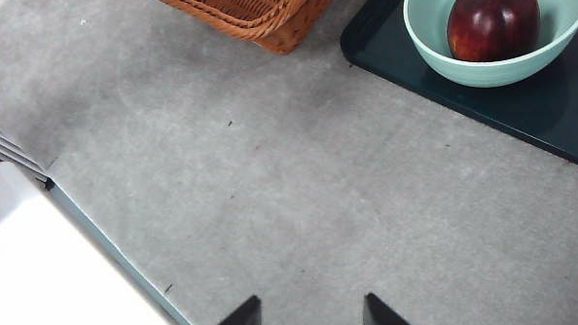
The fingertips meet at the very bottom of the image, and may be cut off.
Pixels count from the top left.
Prompt: can u tell if the dark maroon plum at pixel (494, 18) is left or right of gripper
Options: left | right
Response: right

Prompt: can u tell if the teal bowl at pixel (424, 30) is left or right of gripper
Options: left | right
Response: right

Prompt: can u tell if the black tray at pixel (565, 108) is left or right of gripper
Options: right | left
Response: right

Prompt: can u tell if the wicker basket at pixel (249, 1) is left or right of gripper
Options: left | right
Response: left

Prompt: As seen by the hand camera, should the hand move up or down to line up on the wicker basket at pixel (249, 1)?
Options: up | down
Response: up

Prompt: What distance along the pointing axis separates the jaws from the wicker basket at pixel (249, 1)?
Options: 72.2 cm | 21.6 cm | 11.8 cm | 39.5 cm
Response: 39.5 cm

